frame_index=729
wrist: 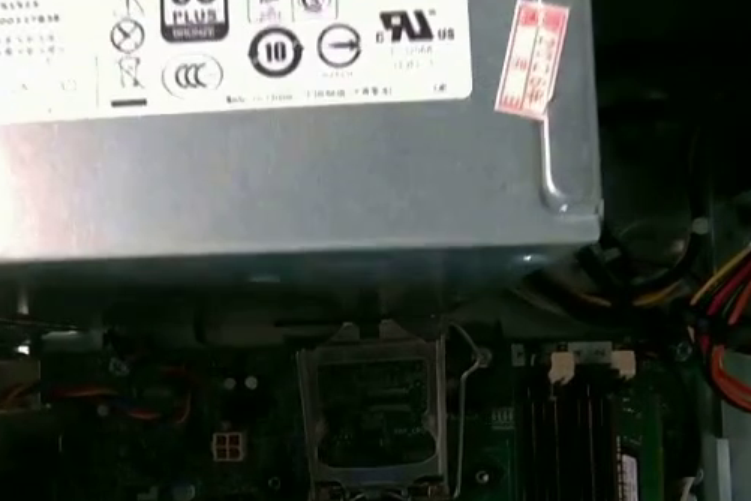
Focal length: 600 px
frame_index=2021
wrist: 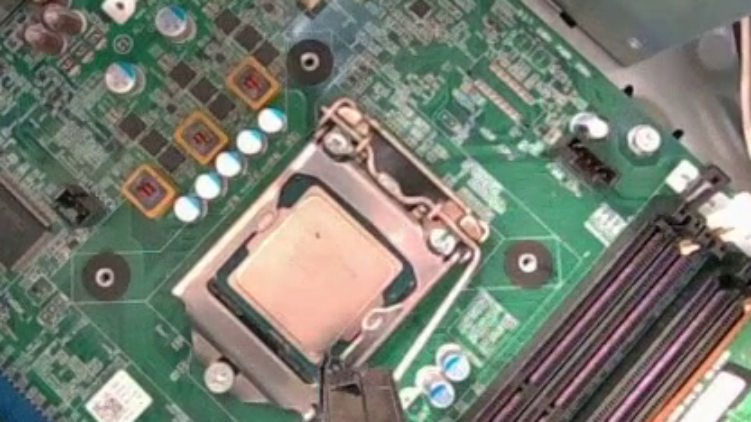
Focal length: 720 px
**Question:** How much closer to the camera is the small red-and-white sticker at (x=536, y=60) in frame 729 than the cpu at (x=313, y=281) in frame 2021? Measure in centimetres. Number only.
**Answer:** 9.7

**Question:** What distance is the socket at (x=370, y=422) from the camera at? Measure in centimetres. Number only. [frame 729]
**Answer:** 21.5

